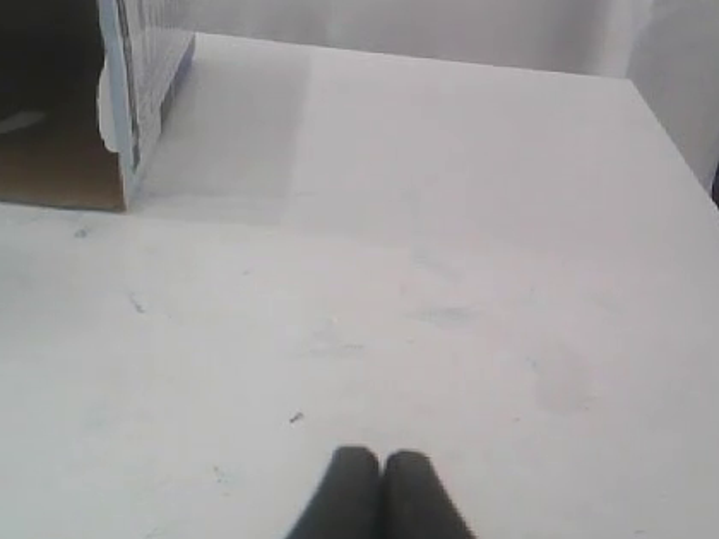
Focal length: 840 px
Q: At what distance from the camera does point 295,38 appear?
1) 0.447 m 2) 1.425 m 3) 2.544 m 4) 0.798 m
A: 4
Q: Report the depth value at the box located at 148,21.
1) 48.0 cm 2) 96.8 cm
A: 1
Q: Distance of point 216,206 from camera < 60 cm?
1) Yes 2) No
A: 1
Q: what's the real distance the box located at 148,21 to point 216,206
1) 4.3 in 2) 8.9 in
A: 1
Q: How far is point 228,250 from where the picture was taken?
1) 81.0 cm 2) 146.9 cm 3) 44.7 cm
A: 3
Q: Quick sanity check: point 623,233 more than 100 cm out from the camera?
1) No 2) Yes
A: 1
